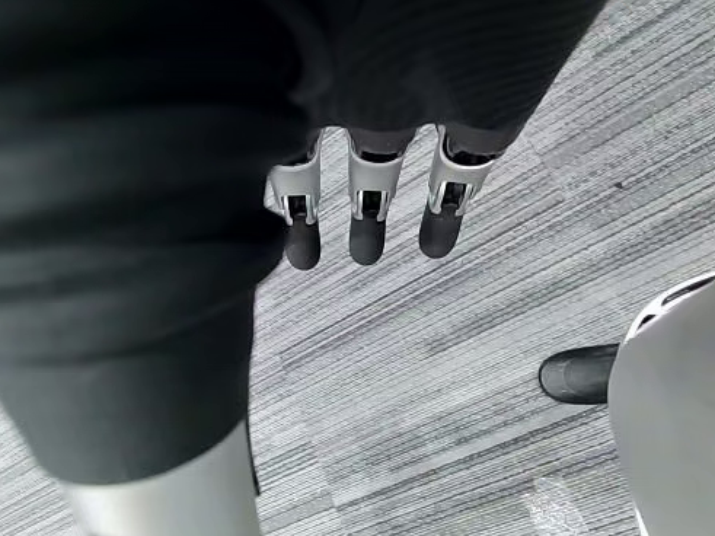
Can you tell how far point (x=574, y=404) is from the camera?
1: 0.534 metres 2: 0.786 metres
1
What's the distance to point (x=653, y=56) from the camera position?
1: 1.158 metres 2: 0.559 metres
2
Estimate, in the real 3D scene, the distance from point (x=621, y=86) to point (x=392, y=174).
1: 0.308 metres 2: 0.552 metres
2
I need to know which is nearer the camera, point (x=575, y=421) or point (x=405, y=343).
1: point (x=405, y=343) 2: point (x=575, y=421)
2
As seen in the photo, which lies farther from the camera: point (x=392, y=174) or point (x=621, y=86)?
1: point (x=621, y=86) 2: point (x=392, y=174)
1
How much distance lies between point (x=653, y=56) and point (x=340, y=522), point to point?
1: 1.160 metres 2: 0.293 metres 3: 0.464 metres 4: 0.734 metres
4
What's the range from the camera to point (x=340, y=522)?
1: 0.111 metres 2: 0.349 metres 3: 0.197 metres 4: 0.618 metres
4
